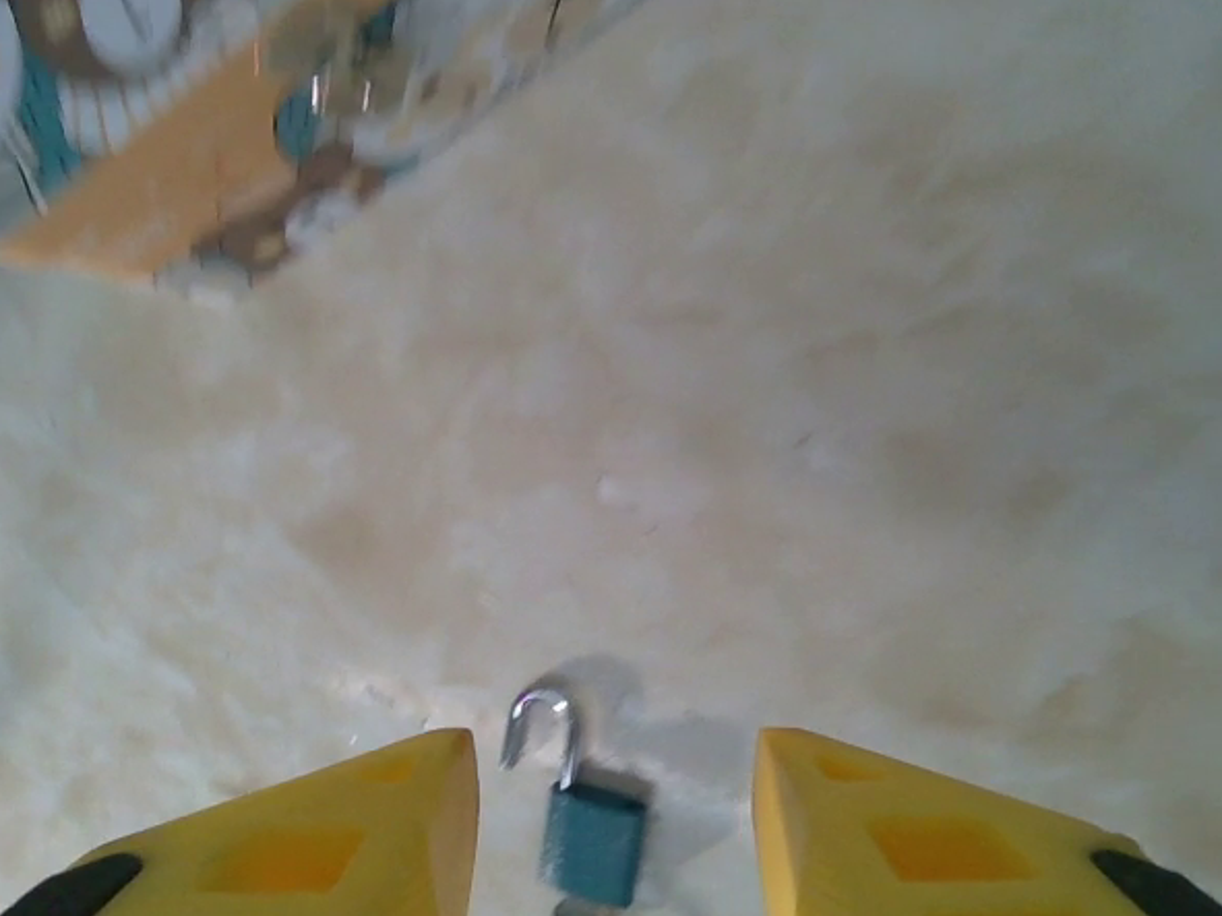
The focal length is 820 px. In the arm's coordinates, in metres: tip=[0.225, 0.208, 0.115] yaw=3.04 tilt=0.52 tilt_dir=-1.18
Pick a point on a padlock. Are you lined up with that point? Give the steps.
Padlock: at (592, 840)
Where the gripper would land: (728, 606)
Gap right in the image ≈ -0.033 m
Gap up in the image ≈ -0.059 m
Image right, in the arm's axes = (cos(yaw), sin(yaw)) = (cos(3.04), sin(3.04)) = (-0.995, 0.101)
Image up, in the arm's axes = (-sin(yaw), cos(yaw)) = (-0.101, -0.995)
Move = gap right · image right + gap up · image up = -0.033 · (-0.995, 0.101) + (-0.059) · (-0.101, -0.995) = (0.039, 0.055) m
Goal = tip + move = (0.225, 0.208) + (0.039, 0.055) = (0.264, 0.263) m
Length of the move = √(0.039² + 0.055²) = 0.067 m
Lined up (within 0.02 m)? 0.067 ≥ 0.02, so no
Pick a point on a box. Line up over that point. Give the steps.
Box: at (176, 143)
Where the gripper would land: (728, 606)
Gap right in the image ≈ -0.100 m
Gap up in the image ≈ 0.098 m
Image right, in the arm's axes = (cos(yaw), sin(yaw)) = (cos(3.04), sin(3.04)) = (-0.995, 0.101)
Image up, in the arm's axes = (-sin(yaw), cos(yaw)) = (-0.101, -0.995)
Move = gap right · image right + gap up · image up = -0.100 · (-0.995, 0.101) + 0.098 · (-0.101, -0.995) = (0.090, -0.108) m
Goal = tip + move = (0.225, 0.208) + (0.090, -0.108) = (0.315, 0.100) m
Length of the move = √(0.090² + (-0.108)²) = 0.141 m
Lined up before moving (within 0.02 m)? 0.141 ≥ 0.02, so no
